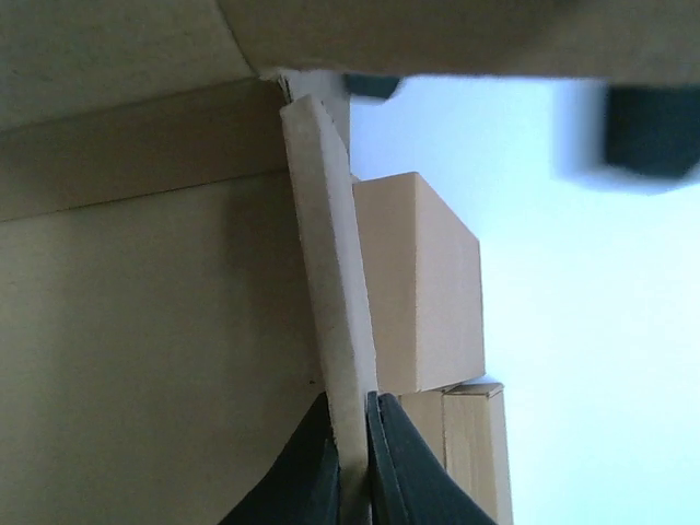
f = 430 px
Measured from the camera, pixel (351, 394) is 2.7 inches away.
The direct distance between pixel (683, 372) and pixel (652, 252) works out to 5.4 inches.
Seen from the camera, pixel (655, 378) lies at a depth of 18.5 inches.
Of pixel (236, 193) and pixel (455, 287), the more distant from the viewpoint is pixel (455, 287).
Relative to the camera, pixel (683, 372) sits at a depth of 18.1 inches.
Pixel (652, 252) lies at roughly 19.3 inches from the camera.
The segment joining pixel (236, 193) and pixel (451, 486) has a length of 4.3 inches.
Measured point to point, pixel (351, 394) and pixel (455, 287) are 15.7 inches apart.
